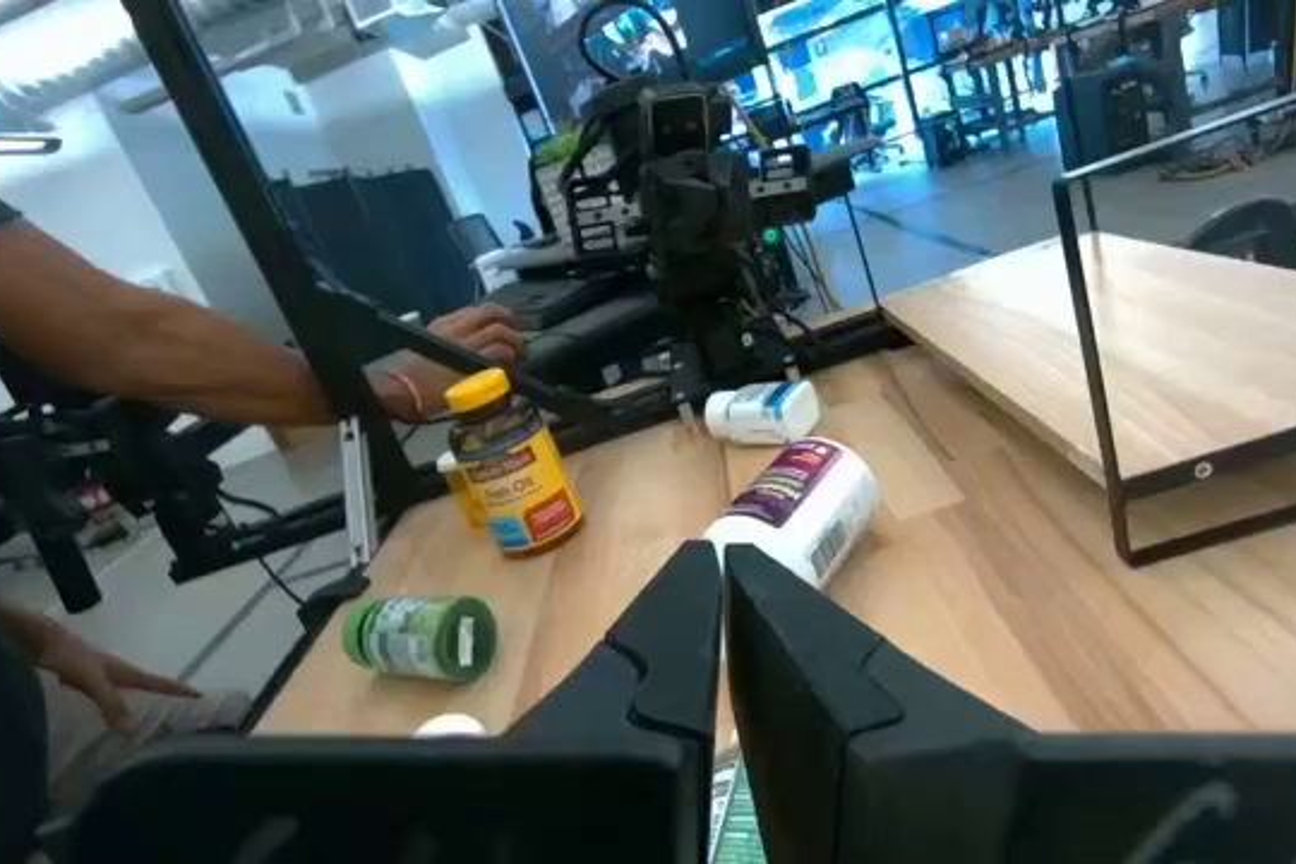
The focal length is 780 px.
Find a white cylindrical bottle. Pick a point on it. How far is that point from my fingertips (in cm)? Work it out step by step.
Where the fingertips would meet: pixel (727, 568), depth ≈ 10.9 cm
White cylindrical bottle: pixel (798, 514), depth ≈ 38.9 cm
Ahead = object depth − fingertip depth = 38.9 − 10.9 = 28.0 cm
Right of the fingertips ≈ 6.2 cm
Down from the fingertips ≈ 2.1 cm
Straight-line distance = √(ahead² + right² + down²) = √(28.0² + 6.2² + 2.1²) = 28.8 cm
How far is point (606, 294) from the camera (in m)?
1.126
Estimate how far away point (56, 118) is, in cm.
406.9
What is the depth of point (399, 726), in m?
0.445
